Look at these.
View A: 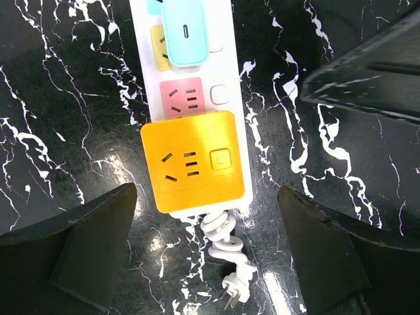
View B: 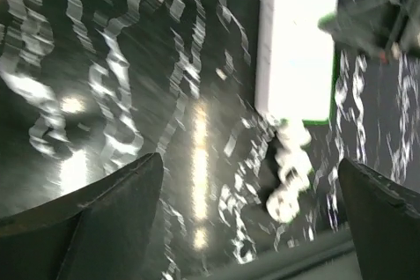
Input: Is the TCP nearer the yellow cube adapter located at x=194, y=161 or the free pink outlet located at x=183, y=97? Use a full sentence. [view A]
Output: When the yellow cube adapter located at x=194, y=161 and the free pink outlet located at x=183, y=97 are compared by distance to the fingertips, the closer is the yellow cube adapter.
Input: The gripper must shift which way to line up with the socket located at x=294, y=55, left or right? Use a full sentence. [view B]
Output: For alignment with the socket located at x=294, y=55, the direction of travel is right.
